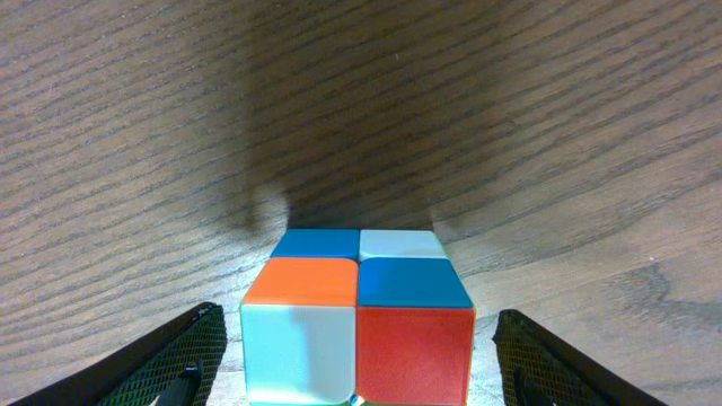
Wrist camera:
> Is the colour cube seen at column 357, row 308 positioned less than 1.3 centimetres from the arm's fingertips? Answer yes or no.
No.
